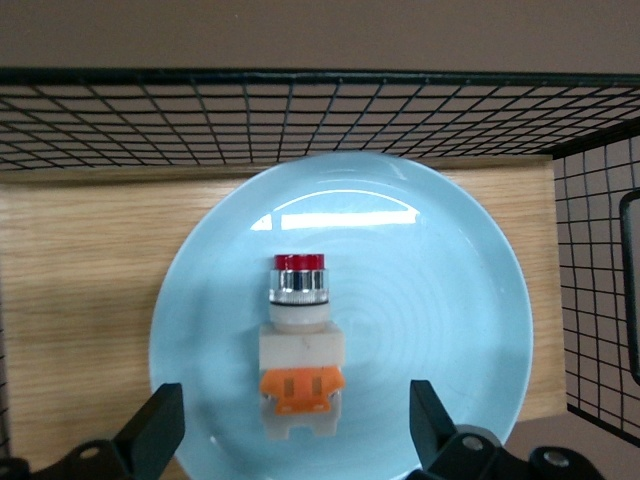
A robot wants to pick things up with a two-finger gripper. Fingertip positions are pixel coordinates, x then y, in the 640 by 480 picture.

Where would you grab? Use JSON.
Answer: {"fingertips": [[239, 339], [356, 335]]}

